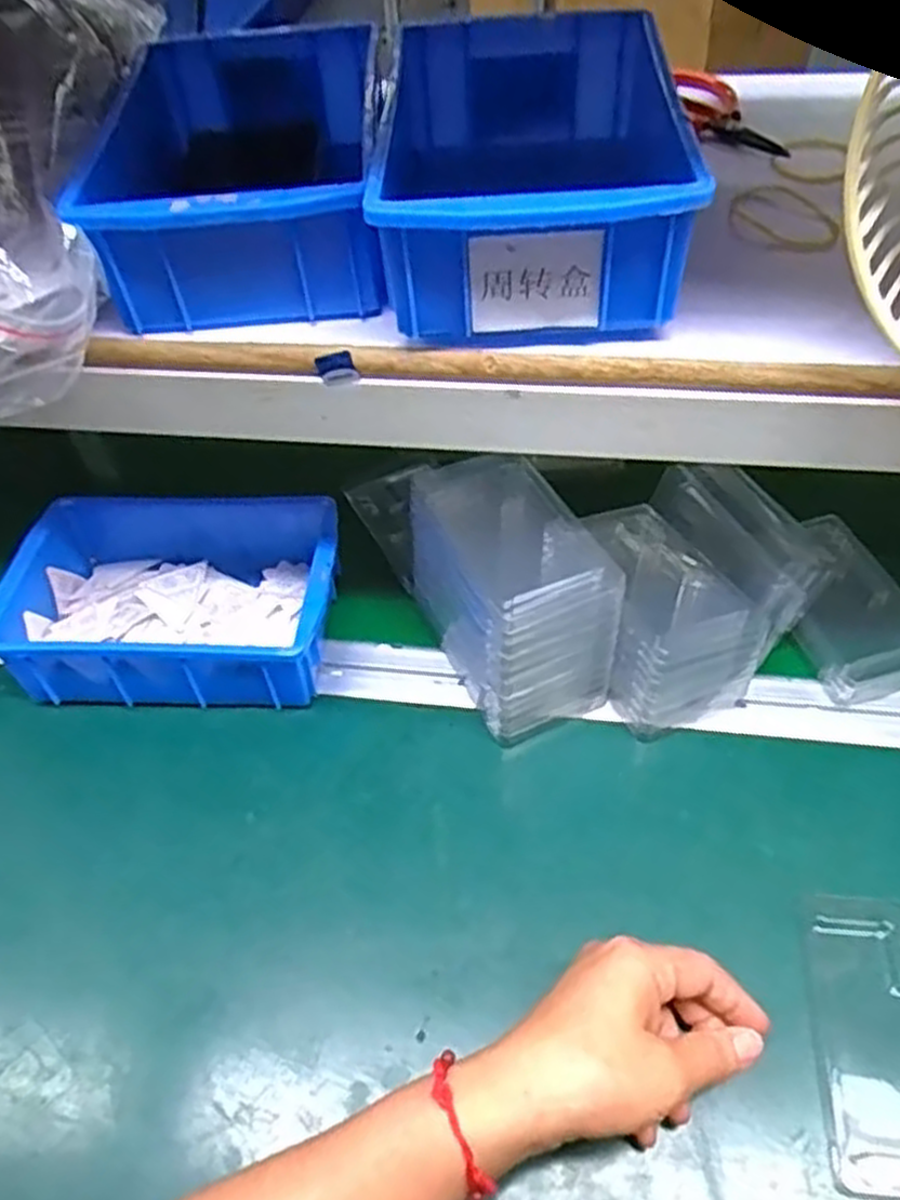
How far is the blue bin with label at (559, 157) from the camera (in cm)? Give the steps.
Opposite edges: (366, 181), (715, 181)
Physical size ~ 16.3 cm
Apparent size = 715 - 366 = 349 px
Focal length ~ 860 px
Distance = focal length * physical size / apparent size = 860 * 16.3 / 349 = 40.2 cm
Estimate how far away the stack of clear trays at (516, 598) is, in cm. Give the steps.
Opposite edges: (513, 457), (513, 741)
Physical size ~ 17.2 cm
Apparent size = 741 - 457 = 284 px
Distance = focal length * physical size / apparent size = 860 * 17.2 / 284 = 52.1 cm
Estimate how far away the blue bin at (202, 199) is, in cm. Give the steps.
Opposite edges: (58, 201), (363, 201)
Physical size ~ 15.2 cm
Apparent size = 363 - 58 = 305 px
Distance = focal length * physical size / apparent size = 860 * 15.2 / 305 = 42.9 cm
